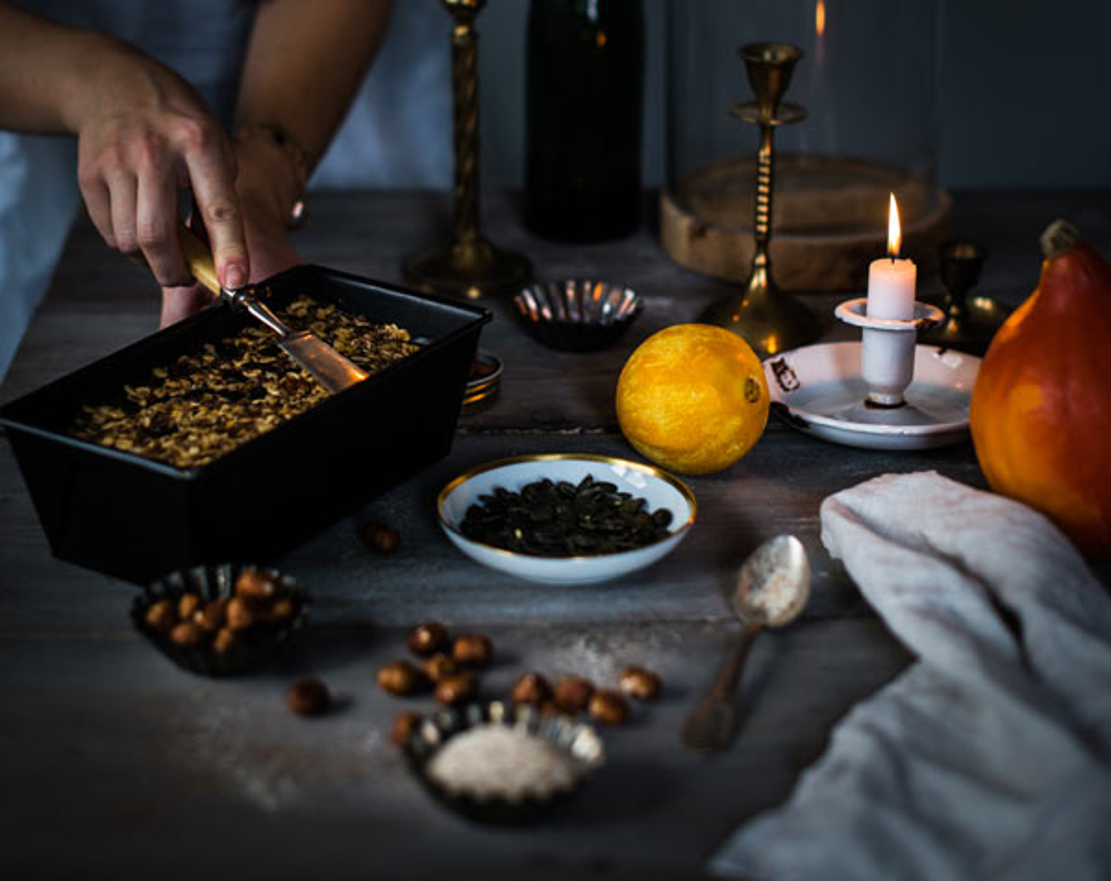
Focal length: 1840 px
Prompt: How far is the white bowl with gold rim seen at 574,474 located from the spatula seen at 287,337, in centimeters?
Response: 15.9

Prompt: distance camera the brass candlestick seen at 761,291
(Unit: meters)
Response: 1.126

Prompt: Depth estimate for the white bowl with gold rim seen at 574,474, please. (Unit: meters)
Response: 0.920

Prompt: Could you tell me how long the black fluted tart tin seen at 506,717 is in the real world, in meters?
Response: 0.079

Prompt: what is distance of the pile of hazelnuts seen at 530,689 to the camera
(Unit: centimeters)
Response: 77.5

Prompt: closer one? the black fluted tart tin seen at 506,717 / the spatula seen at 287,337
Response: black fluted tart tin

